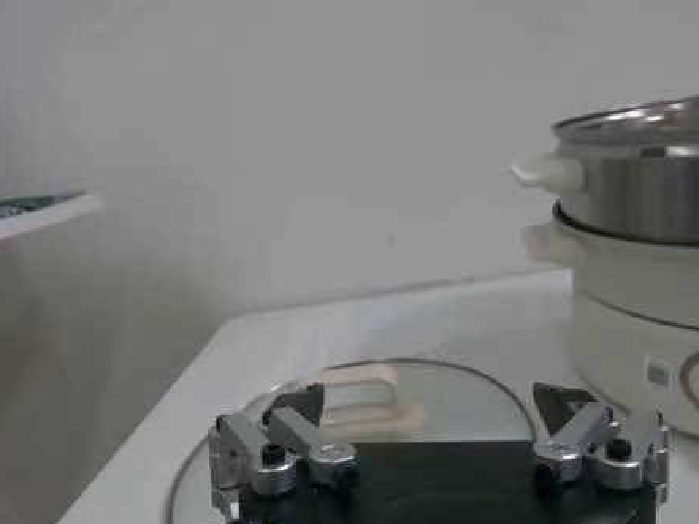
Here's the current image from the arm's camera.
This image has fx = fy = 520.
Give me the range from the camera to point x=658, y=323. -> 32.9 centimeters.
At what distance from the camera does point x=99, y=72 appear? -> 72.1 centimeters.
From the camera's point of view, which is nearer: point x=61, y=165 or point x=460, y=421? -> Point x=460, y=421.
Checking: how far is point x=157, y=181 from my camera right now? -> 75.2 centimeters.
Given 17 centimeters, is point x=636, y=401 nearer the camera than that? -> No.
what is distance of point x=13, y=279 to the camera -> 82.1 centimeters.
